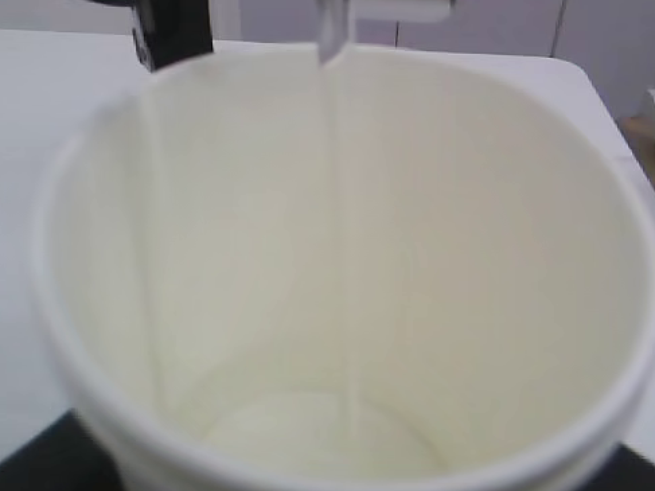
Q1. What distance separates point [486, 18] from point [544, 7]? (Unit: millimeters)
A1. Around 160 mm, point to point.

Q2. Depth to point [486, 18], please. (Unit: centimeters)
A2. 179.3 cm from the camera.

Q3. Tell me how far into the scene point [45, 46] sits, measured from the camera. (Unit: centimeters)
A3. 63.1 cm, roughly.

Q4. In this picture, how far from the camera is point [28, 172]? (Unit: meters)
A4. I'd say 0.434 m.

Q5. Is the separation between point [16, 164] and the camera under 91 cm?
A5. yes

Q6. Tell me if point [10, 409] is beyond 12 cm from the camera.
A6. yes

